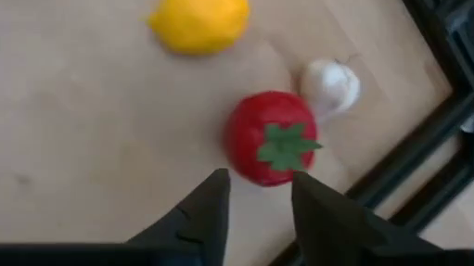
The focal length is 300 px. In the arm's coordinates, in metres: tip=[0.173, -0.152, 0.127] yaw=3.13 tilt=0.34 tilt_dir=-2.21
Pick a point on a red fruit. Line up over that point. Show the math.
Red fruit: at (269, 137)
Spot straight below the gripper: (215, 139)
Gap right in the image ≈ 0.026 m
Gap up in the image ≈ 0.007 m
Image right, in the arm's axes = (cos(yaw), sin(yaw)) = (cos(3.13), sin(3.13)) = (-1.000, 0.012)
Image up, in the arm's axes = (-sin(yaw), cos(yaw)) = (-0.012, -1.000)
Move = gap right * image right + gap up * image up = 0.026 * (-1.000, 0.012) + 0.007 * (-0.012, -1.000) = (-0.026, -0.007) m
Goal = tip + move = (0.173, -0.152) + (-0.026, -0.007) = (0.147, -0.159) m
Distance to move = sqrt((-0.026)^2 + (-0.007)^2) = 0.027 m
Lined up before the move (within 0.02 m)? 0.027 >= 0.02, so no
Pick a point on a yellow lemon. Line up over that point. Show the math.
Yellow lemon: at (199, 18)
Spot straight below the gripper: (215, 139)
Gap right in the image ≈ -0.015 m
Gap up in the image ≈ 0.081 m
Image right, in the arm's axes = (cos(yaw), sin(yaw)) = (cos(3.13), sin(3.13)) = (-1.000, 0.012)
Image up, in the arm's axes = (-sin(yaw), cos(yaw)) = (-0.012, -1.000)
Move = gap right * image right + gap up * image up = -0.015 * (-1.000, 0.012) + 0.081 * (-0.012, -1.000) = (0.014, -0.081) m
Goal = tip + move = (0.173, -0.152) + (0.014, -0.081) = (0.187, -0.233) m
Distance to move = sqrt(0.014^2 + (-0.081)^2) = 0.082 m
Lined up before the move (within 0.02 m)? 0.082 >= 0.02, so no
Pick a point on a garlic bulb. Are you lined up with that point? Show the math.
Garlic bulb: at (329, 82)
Spot straight below the gripper: (215, 139)
Gap right in the image ≈ 0.078 m
Gap up in the image ≈ 0.044 m
Image right, in the arm's axes = (cos(yaw), sin(yaw)) = (cos(3.13), sin(3.13)) = (-1.000, 0.012)
Image up, in the arm's axes = (-sin(yaw), cos(yaw)) = (-0.012, -1.000)
Move = gap right * image right + gap up * image up = 0.078 * (-1.000, 0.012) + 0.044 * (-0.012, -1.000) = (-0.079, -0.043) m
Goal = tip + move = (0.173, -0.152) + (-0.079, -0.043) = (0.094, -0.195) m
Distance to move = sqrt((-0.079)^2 + (-0.043)^2) = 0.090 m
Lined up (within 0.02 m)? 0.090 >= 0.02, so no
